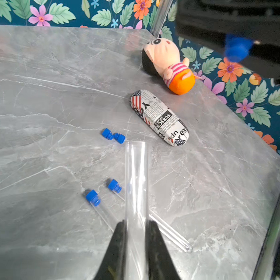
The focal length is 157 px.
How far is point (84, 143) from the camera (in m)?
0.284
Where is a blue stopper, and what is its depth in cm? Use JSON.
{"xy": [235, 48], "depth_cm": 9.2}
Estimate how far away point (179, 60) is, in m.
0.438
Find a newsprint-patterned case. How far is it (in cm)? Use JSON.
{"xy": [159, 121], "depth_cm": 33.7}
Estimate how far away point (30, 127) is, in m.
0.266
